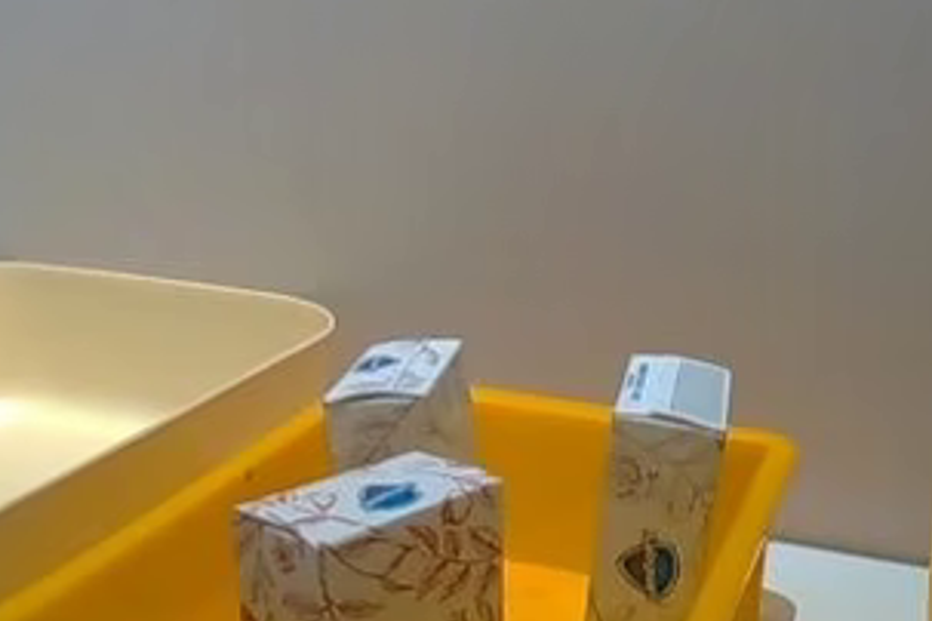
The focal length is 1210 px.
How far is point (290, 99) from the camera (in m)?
0.544
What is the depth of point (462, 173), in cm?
52.6
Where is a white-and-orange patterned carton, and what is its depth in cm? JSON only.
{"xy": [373, 582], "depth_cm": 29.5}
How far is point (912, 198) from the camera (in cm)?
46.2
